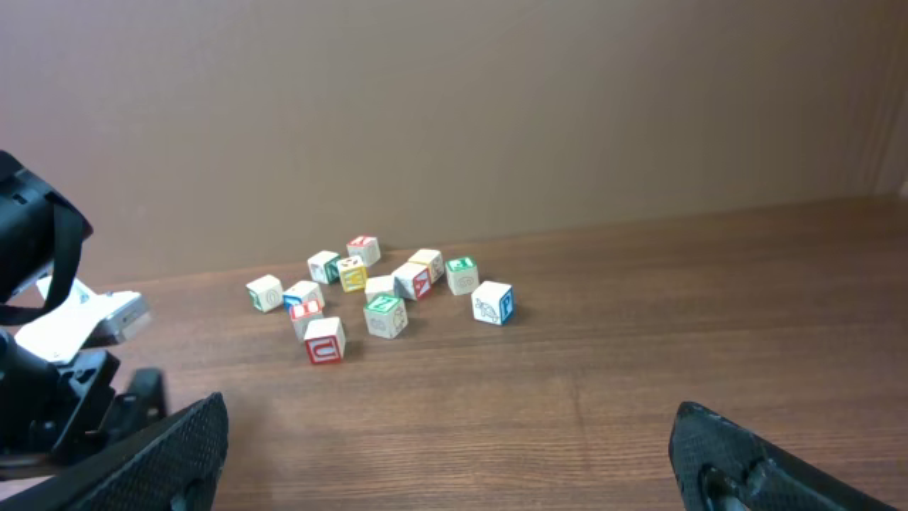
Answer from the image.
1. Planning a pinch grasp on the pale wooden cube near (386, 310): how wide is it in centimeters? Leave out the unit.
4.0
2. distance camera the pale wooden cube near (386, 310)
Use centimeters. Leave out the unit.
44.7
